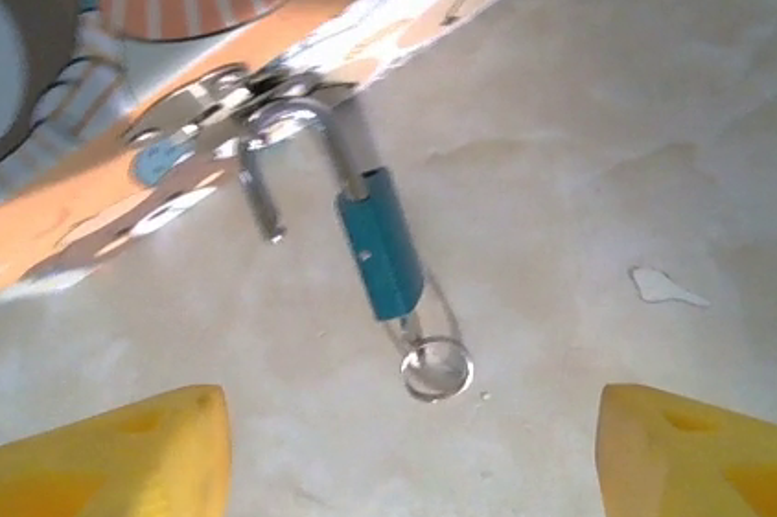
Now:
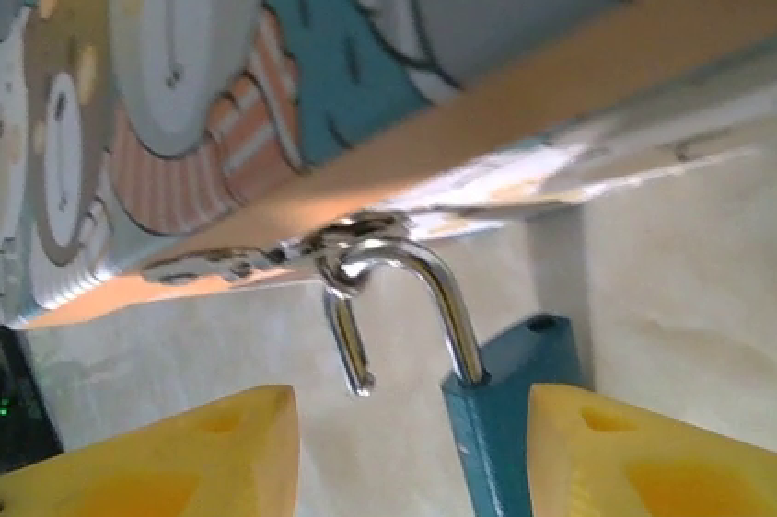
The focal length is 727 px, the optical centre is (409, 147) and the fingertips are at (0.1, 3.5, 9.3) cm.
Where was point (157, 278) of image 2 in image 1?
[128, 139]
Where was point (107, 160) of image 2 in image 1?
[94, 17]
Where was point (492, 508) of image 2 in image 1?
[394, 301]
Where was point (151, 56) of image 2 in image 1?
out of view
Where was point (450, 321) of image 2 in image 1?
[337, 159]
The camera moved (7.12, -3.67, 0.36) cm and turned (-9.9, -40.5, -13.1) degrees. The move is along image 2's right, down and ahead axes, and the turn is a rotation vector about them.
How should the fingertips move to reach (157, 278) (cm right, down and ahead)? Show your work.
Match in image 1: (128, 139)
Lens distortion: small
With the camera's turn undone = (128, 139) rotated by (9.9, 40.5, 13.1) degrees = (686, 5)
Shift in x = 686 − 157 = 529 px
Pixels from centre = 686 − 409 = 277 px
Depth = (focal length × move right − pixels from centre × move ahead) ÷ shift = (727 × 7.12 − 277 × 0.36) ÷ 529 = (5176.24 − 99.72) ÷ 529 = 5076.52 ÷ 529 = 9.6 cm
Right of the camera = (x − centre x) × depth ÷ focal length = (157 − 409) × 9.6 ÷ 727 = -3.3 cm
Down from the camera = (y − centre y) × depth ÷ focal length = (278 − 147) × 9.6 ÷ 727 = 1.7 cm
Offset = (right, down, depth) − fingertips = (-3.3, 1.7, 9.6) − (0.1, 3.5, 9.3) = (-3.4, -1.8, 0.3) cm
Between the fingers? maybe
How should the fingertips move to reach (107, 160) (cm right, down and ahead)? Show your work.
Match in image 1: (94, 17)
Lens distortion: small
With the camera's turn undone = (94, 17) rotated by (9.9, 40.5, 13.1) degrees = (682, -126)
Shift in x = 682 − 107 = 575 px
Pixels from centre = 682 − 409 = 273 px
Depth = (focal length × move right − pixels from centre × move ahead) ÷ shift = (727 × 7.12 − 273 × 0.36) ÷ 575 = (5176.24 − 98.28) ÷ 575 = 5077.96 ÷ 575 = 8.8 cm
Right of the camera = (x − centre x) × depth ÷ focal length = (107 − 409) × 8.8 ÷ 727 = -3.7 cm
Down from the camera = (y − centre y) × depth ÷ focal length = (160 − 147) × 8.8 ÷ 727 = 0.2 cm
Offset = (right, down, depth) − fingertips = (-3.7, 0.2, 8.8) − (0.1, 3.5, 9.3) = (-3.8, -3.3, -0.5) cm
Between the fingers? no
